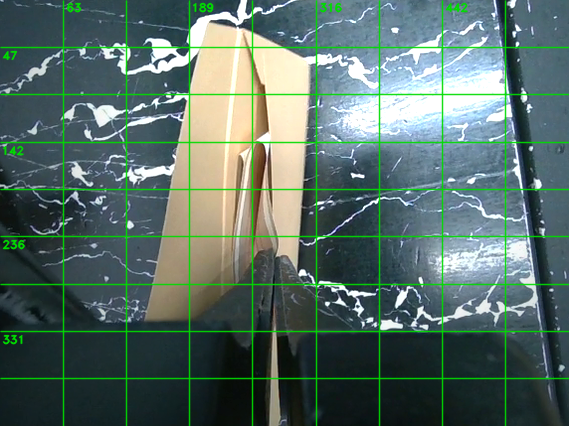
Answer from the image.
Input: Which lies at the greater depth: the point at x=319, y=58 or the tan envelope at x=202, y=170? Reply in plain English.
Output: Of the point at x=319, y=58 and the tan envelope at x=202, y=170, the one sitting further away is the point at x=319, y=58.
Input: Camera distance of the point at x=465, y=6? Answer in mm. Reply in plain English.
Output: The point at x=465, y=6 lies at roughly 214 mm from the camera.
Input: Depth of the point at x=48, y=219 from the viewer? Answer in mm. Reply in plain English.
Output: The z-distance from the camera to the point at x=48, y=219 is 295 mm.
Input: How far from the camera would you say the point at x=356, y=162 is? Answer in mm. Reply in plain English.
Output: Seen from the camera, the point at x=356, y=162 lies at a depth of 240 mm.
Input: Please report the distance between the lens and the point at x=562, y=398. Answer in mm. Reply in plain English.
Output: The estimated depth of the point at x=562, y=398 from the camera is 236 mm.
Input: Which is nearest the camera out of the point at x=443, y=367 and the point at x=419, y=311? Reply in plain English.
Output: Between the point at x=443, y=367 and the point at x=419, y=311, the lens is nearest to the point at x=443, y=367.
